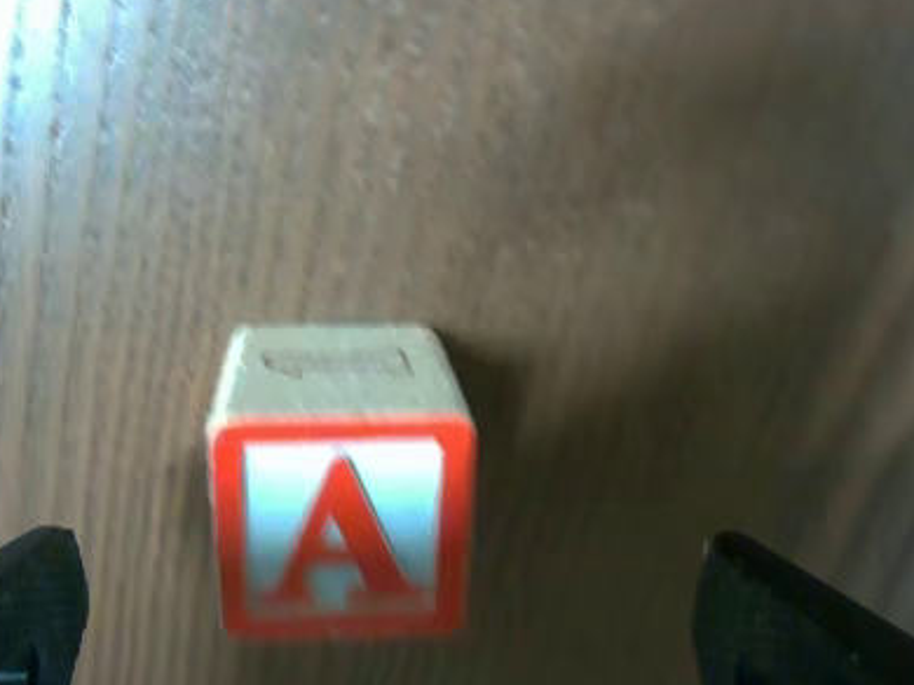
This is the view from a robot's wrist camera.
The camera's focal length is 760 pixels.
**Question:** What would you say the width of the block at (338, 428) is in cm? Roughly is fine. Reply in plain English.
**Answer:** Something like 3 cm.

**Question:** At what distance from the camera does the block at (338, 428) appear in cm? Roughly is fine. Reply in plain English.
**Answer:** Looks like 9 cm.

